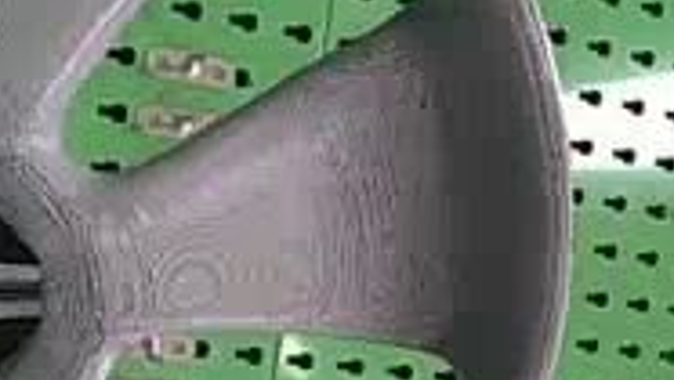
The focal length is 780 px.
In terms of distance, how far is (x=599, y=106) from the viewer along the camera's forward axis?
0.794m

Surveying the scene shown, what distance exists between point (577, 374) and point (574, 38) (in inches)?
13.40

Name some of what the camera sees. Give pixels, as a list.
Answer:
- hub (70, 258)

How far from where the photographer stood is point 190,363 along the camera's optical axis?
2.327 feet

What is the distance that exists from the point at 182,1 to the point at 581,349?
0.515 metres

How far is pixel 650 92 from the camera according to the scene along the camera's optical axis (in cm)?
80.5

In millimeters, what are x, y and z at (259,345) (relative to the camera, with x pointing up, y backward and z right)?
(-147, -724, -73)

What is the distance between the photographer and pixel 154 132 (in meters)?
0.702

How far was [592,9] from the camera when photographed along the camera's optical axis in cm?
79.0

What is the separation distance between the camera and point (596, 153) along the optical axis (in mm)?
794

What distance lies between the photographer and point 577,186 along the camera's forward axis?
2.594ft

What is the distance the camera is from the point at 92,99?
694 mm

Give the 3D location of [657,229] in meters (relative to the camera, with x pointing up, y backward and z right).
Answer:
(-0.042, -0.810, 0.335)
